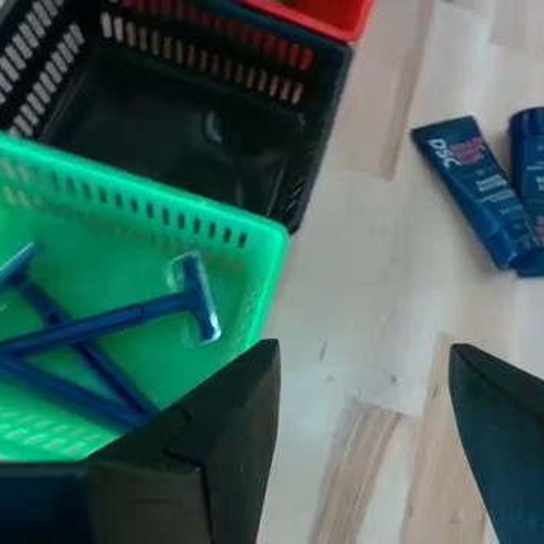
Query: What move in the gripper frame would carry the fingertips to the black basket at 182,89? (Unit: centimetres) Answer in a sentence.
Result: In the end effector's own frame, reaching the black basket at 182,89 takes a move of 9.2 centimetres left, 6.1 centimetres up and 20.5 centimetres forward.
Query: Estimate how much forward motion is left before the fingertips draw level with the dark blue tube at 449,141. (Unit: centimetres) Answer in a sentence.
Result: For the fingertips to be even with the dark blue tube at 449,141, the arm must advance 21.8 centimetres.
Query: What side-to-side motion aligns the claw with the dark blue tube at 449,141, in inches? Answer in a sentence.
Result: Measured left/right from the fingertips, the dark blue tube at 449,141 sits 2.7 inches right.
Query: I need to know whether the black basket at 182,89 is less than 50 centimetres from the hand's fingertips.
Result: yes
